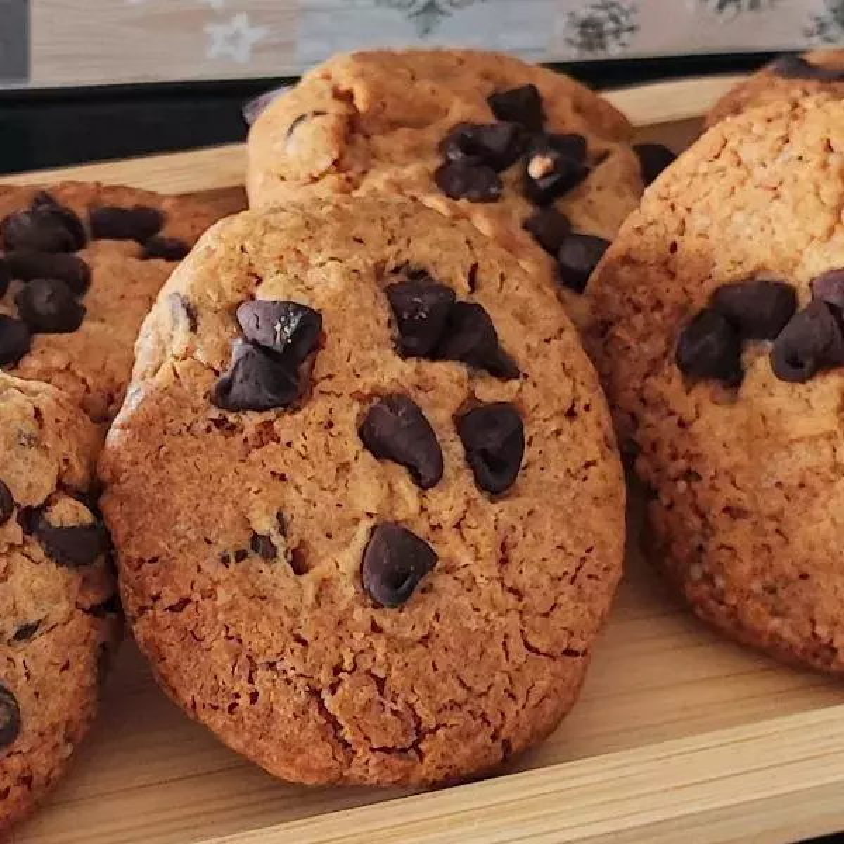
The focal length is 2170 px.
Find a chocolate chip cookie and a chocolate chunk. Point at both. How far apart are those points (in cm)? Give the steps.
Chocolate chip cookie: at (363, 493), depth ≈ 27.0 cm
Chocolate chunk: at (404, 438), depth ≈ 27.0 cm
Difference across the image ≈ 0.8 cm
Depth difference = 27.0 − 27.0 = 0.0 cm
Distance = √(difference across the image² + depth difference²) = √(0.8² + 0.0²) = 0.8 cm
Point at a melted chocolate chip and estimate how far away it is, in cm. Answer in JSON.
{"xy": [493, 445], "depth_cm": 27.4}
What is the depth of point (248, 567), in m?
0.27
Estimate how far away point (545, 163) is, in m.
0.32
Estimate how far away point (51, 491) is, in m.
0.26
